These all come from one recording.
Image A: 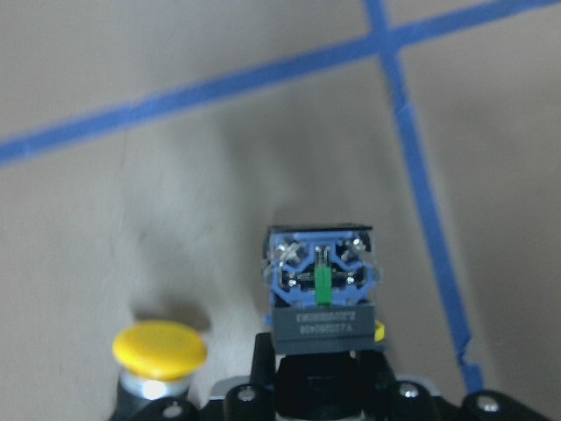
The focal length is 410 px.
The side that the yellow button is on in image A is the left.
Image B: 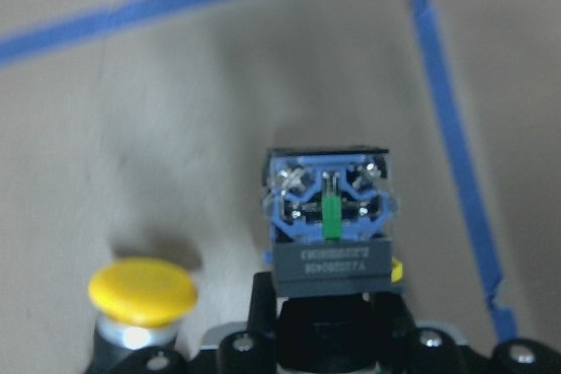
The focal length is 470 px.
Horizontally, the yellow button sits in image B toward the left.
